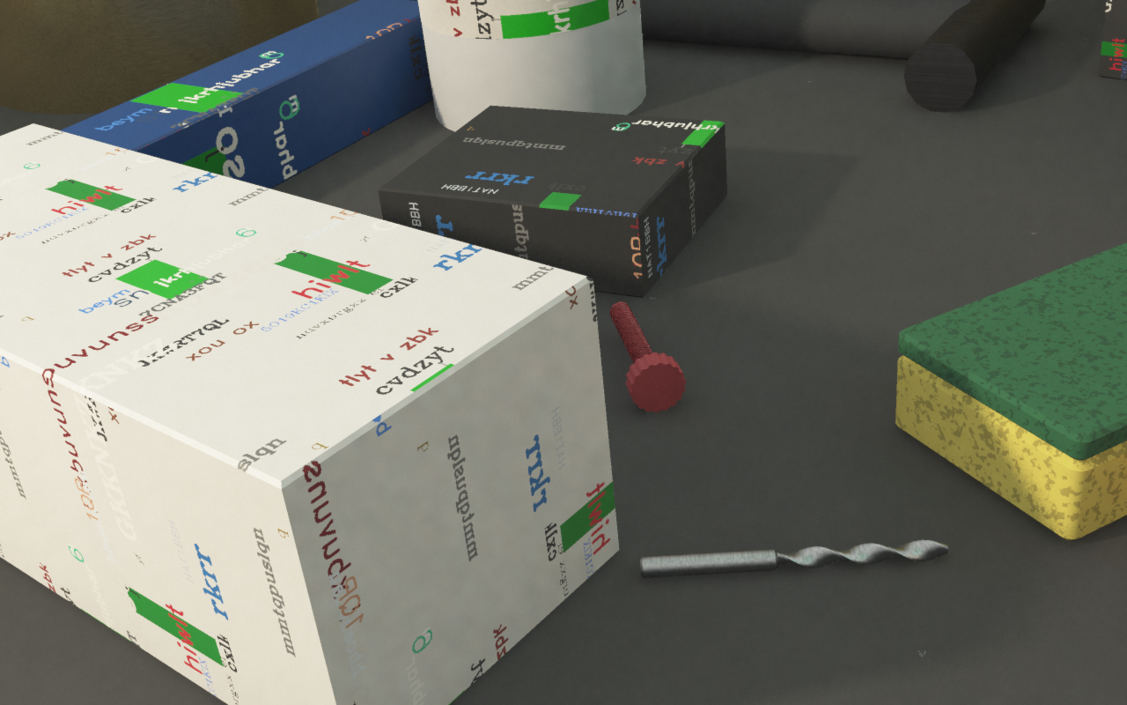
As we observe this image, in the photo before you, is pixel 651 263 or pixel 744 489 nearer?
pixel 744 489

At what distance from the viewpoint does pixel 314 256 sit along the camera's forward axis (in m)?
0.271

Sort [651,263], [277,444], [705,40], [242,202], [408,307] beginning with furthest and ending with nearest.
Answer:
[705,40] > [651,263] > [242,202] > [408,307] > [277,444]

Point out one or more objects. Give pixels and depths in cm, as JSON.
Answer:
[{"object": "bolt", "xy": [649, 369], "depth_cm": 32.6}]

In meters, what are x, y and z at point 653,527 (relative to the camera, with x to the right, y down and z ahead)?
(0.020, 0.039, 0.292)

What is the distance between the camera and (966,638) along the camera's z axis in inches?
9.97

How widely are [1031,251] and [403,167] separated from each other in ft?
0.752

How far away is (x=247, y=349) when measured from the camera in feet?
0.786

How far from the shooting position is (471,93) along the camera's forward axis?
1.657 ft

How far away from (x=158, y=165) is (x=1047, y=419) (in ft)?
0.713

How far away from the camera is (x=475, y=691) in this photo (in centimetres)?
25.4

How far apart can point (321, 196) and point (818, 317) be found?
0.658 ft

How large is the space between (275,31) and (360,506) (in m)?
0.442

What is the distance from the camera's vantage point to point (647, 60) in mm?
576

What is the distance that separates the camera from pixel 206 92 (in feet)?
1.562

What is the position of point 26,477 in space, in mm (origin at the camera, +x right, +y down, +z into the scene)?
(-111, 26, 270)

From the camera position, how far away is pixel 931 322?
0.304 meters

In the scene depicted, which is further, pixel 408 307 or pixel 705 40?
pixel 705 40
